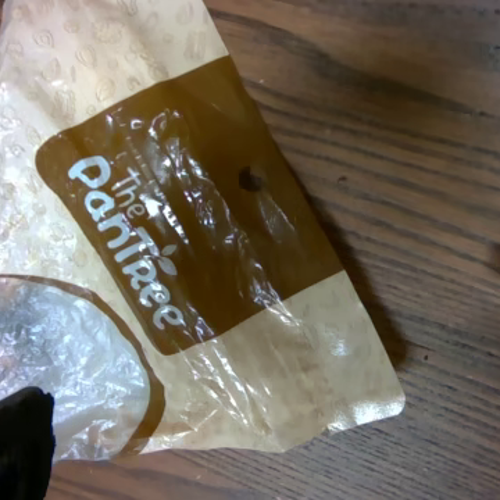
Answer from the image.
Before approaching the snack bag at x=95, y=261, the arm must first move 5.8 cm left and 1.2 cm up.
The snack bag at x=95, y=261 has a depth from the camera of 13.3 cm.
